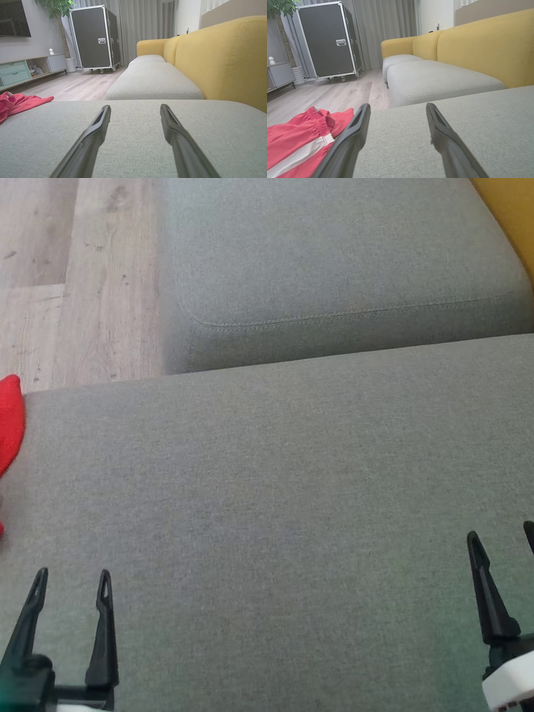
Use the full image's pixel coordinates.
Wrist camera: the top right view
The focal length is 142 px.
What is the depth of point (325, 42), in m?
2.366
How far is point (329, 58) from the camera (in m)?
2.465
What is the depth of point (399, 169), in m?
0.236
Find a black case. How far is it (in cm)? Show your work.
Position in the image: (327, 40)
Endpoints: (321, 3), (337, 76)
Span in the image = sqrt((337 - 321)^2 + (76 - 3)^2) = 75 px
Physical span: about 118.3 cm
Distance from the camera = focal length * physical span / span in the image = 142 * 118.3 / 75 = 224.0 cm
